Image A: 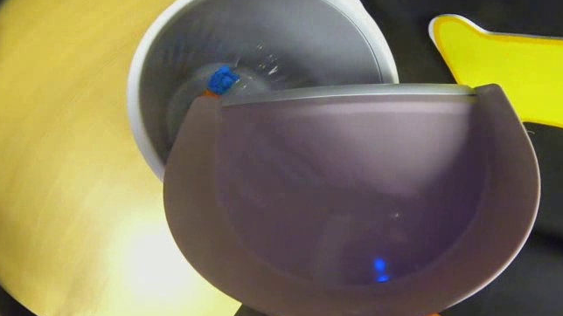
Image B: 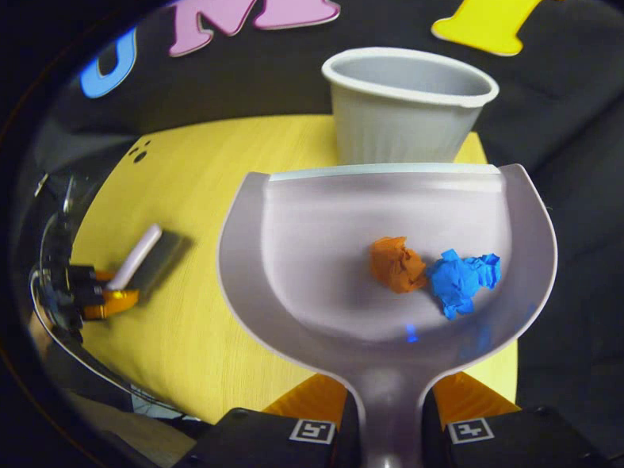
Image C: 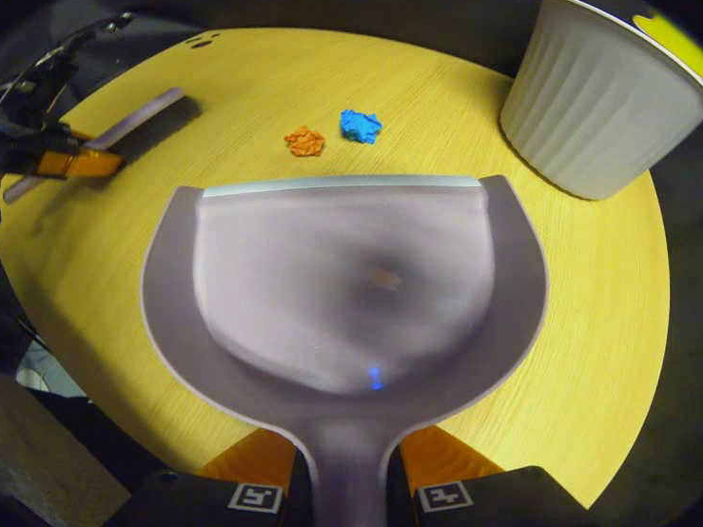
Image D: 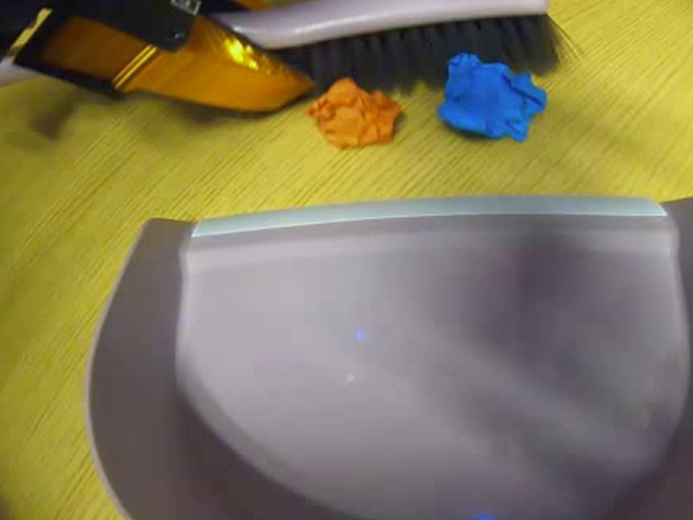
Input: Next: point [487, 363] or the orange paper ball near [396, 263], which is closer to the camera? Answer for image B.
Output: orange paper ball near [396, 263]
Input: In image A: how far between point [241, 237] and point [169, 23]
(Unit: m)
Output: 0.169
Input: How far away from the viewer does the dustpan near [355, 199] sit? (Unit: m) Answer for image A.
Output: 0.158
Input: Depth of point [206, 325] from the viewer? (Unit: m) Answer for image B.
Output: 0.341
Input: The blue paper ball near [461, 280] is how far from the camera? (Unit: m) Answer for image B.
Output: 0.124
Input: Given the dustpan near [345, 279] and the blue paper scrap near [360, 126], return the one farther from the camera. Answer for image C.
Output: blue paper scrap
